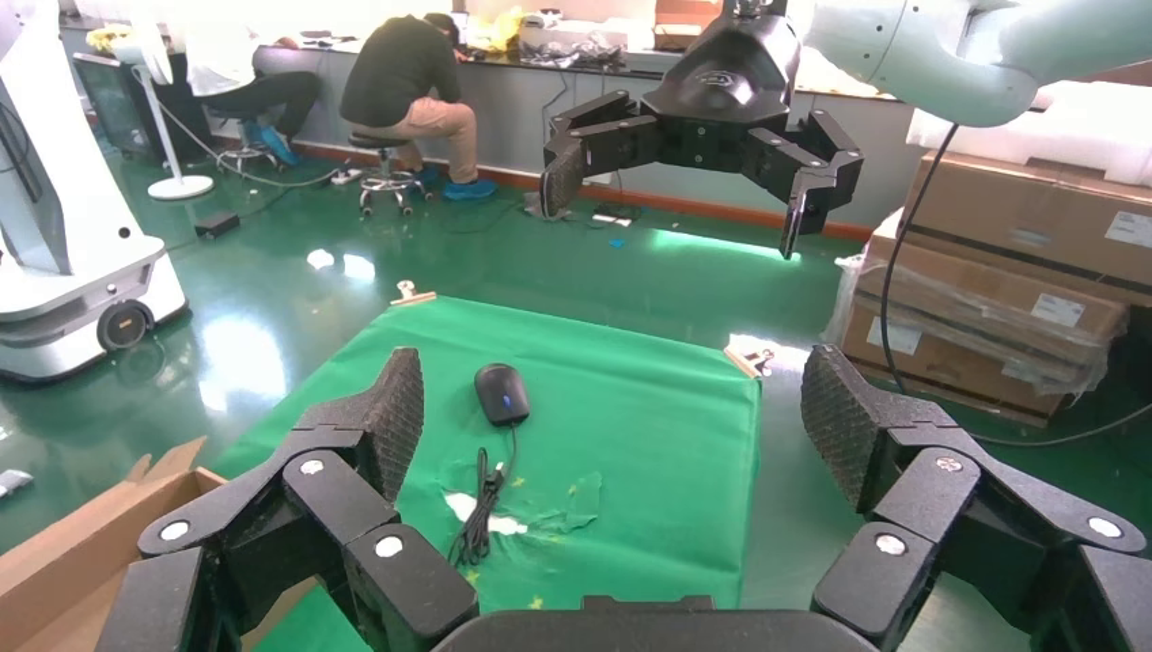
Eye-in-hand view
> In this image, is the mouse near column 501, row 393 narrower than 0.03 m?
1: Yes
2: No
2
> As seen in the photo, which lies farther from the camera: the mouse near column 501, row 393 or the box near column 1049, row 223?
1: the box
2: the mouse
1
